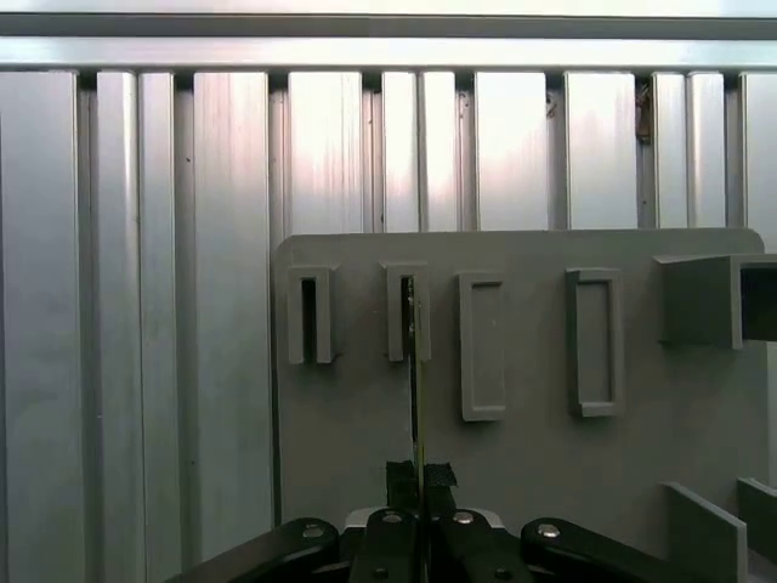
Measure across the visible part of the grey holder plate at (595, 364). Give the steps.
True span ≈ 20.5 cm
Edge pixels: (277, 405), (766, 405)
Span in the image = 766 − 277 = 489 px
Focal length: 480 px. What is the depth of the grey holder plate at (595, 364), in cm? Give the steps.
Depth = focal length × true span / span in the image = 480 × 20.5 / 489 = 20.1 cm
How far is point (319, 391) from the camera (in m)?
0.195
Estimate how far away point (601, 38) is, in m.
0.208
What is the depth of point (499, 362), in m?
0.189
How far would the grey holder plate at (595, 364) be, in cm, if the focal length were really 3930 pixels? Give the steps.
Depth = focal length × true span / span in the image = 3930 × 20.5 / 489 = 164.8 cm
